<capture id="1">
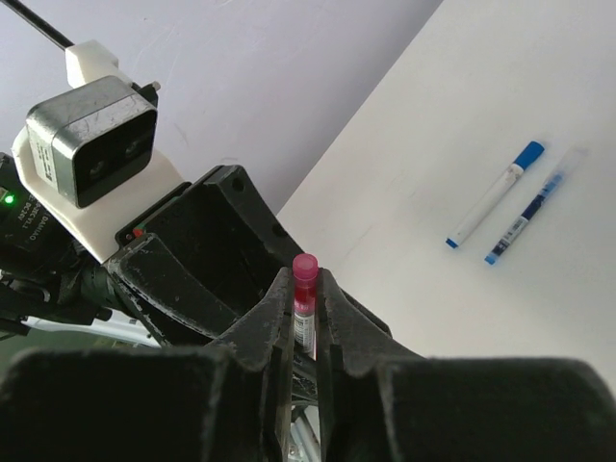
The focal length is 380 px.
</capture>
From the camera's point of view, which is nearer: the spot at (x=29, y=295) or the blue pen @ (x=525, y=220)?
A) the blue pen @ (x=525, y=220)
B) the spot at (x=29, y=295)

B

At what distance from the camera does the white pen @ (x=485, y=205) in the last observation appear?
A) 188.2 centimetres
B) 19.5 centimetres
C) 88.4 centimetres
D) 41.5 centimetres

D

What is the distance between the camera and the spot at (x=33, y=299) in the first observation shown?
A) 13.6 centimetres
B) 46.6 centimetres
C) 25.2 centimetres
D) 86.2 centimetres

C

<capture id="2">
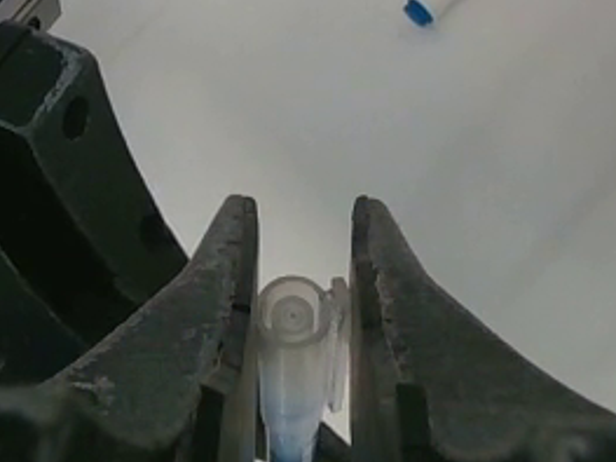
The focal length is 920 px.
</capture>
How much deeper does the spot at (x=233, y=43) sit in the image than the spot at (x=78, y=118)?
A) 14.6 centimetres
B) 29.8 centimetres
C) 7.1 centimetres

B

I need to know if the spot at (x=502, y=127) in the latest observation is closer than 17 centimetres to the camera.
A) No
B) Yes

A

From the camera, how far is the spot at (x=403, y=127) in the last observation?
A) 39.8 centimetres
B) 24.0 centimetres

A

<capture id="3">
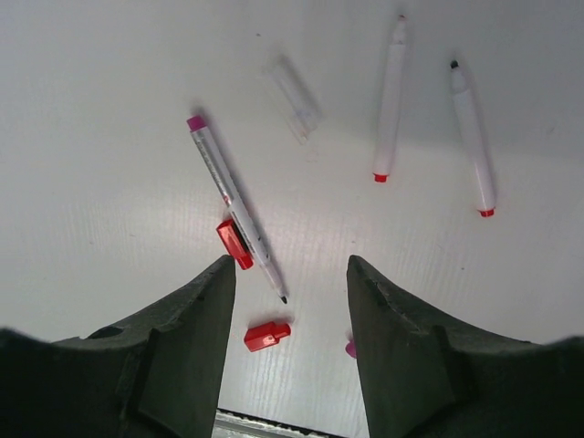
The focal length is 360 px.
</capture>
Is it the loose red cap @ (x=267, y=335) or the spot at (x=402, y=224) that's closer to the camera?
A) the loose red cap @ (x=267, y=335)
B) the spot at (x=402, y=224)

B

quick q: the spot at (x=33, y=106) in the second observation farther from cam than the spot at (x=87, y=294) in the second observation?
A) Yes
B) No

B

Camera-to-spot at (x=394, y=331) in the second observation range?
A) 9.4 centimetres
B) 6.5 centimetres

A

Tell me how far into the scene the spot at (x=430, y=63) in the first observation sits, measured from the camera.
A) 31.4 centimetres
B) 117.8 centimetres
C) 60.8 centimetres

C

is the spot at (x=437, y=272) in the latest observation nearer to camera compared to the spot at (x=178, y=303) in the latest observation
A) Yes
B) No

B

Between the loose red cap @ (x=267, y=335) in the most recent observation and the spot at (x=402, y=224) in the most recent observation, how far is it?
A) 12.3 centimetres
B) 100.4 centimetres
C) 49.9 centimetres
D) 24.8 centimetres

A

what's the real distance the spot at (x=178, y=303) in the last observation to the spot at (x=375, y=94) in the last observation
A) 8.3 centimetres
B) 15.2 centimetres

B

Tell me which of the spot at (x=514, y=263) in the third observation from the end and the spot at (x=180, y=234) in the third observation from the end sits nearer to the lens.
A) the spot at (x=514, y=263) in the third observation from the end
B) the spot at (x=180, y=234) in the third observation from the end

B

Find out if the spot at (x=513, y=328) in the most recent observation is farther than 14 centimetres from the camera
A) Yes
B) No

A

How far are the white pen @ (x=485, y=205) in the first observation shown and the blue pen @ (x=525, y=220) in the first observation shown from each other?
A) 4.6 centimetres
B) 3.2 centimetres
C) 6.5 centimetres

A

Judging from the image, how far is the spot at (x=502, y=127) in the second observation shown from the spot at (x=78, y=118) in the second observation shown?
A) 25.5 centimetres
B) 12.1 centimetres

A

